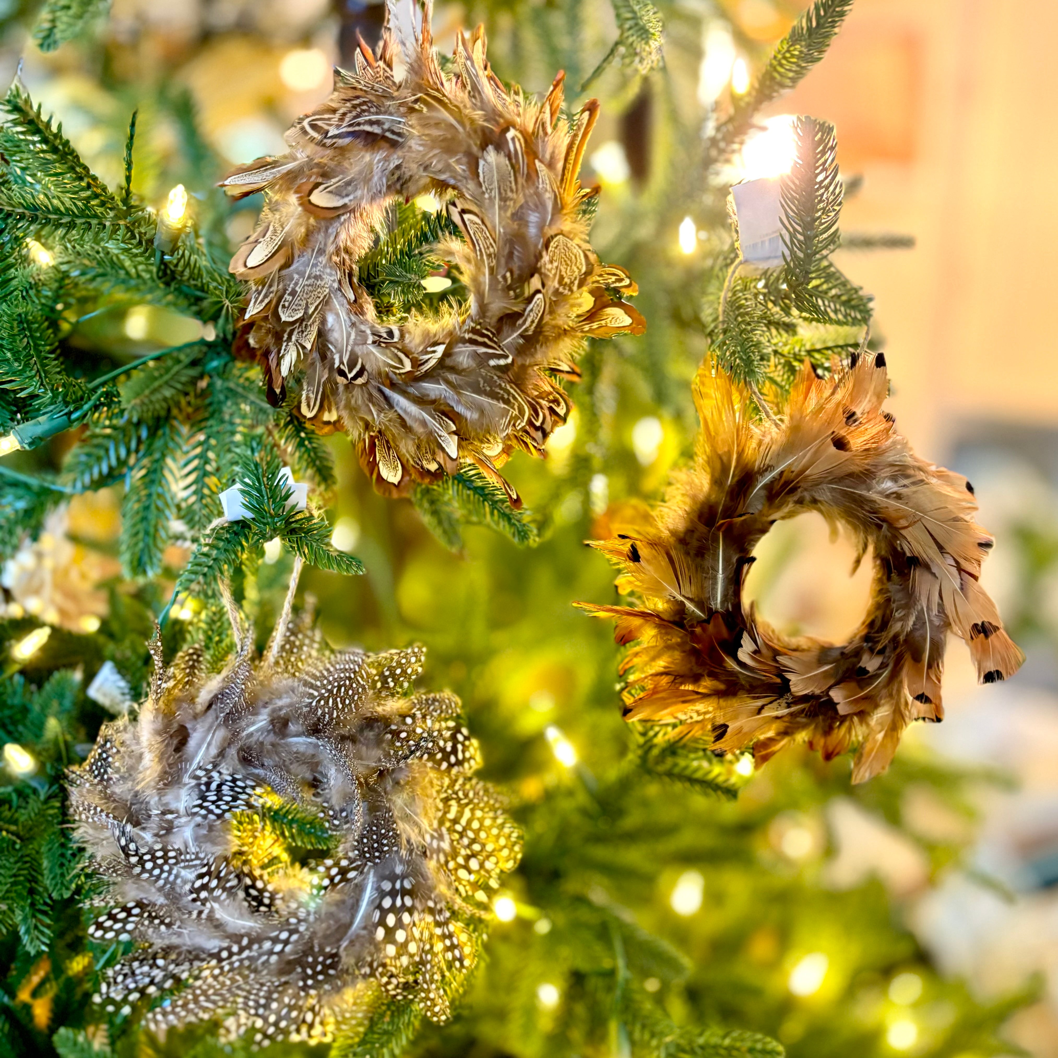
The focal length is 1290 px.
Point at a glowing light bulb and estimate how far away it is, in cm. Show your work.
Location: (715, 63)
Edges: (708, 106), (721, 22)
Size in pixels = √((721 - 708)² + (106 - 22)²) = 85 px
Actual size ≈ 2.6 cm
Distance from the camera = focal length × actual size / size in pixels = 1290 × 2.6 / 85 = 39.5 cm
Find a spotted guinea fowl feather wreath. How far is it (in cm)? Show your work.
Location: (283, 872)
Edges: (92, 859), (508, 821)
Size in pixels = √((508 - 92)² + (859 - 821)²) = 418 px
Actual size ≈ 8.7 cm
Distance from the camera = focal length × actual size / size in pixels = 1290 × 8.7 / 418 = 26.8 cm
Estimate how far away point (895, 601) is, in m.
0.27
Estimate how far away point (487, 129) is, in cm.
25.2
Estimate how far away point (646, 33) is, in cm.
27.7
